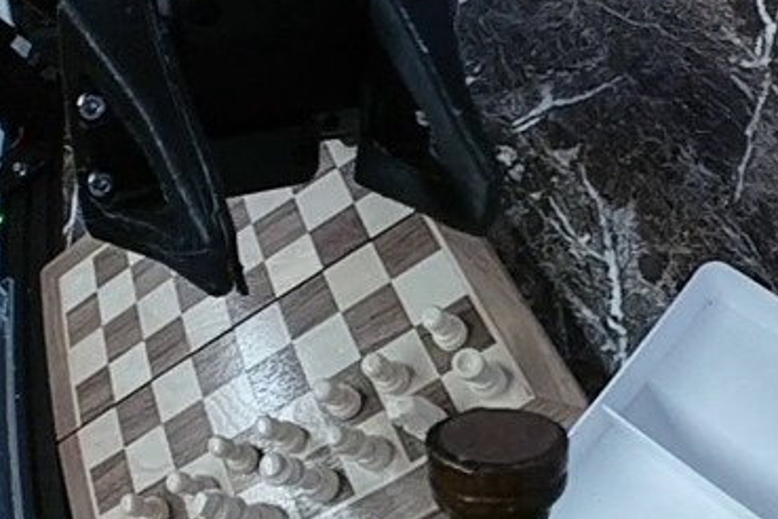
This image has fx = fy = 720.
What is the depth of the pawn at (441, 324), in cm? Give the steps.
Actual span ≈ 2.5 cm
Opposite edges: (425, 308), (462, 345)
Span in the image = √((462 - 425)² + (345 - 308)²) = 52 px
Distance = focal length × actual span / span in the image = 720 × 2.5 / 52 = 34.6 cm
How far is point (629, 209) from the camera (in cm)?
37.4
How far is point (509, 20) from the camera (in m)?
0.467
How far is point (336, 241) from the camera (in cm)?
38.4
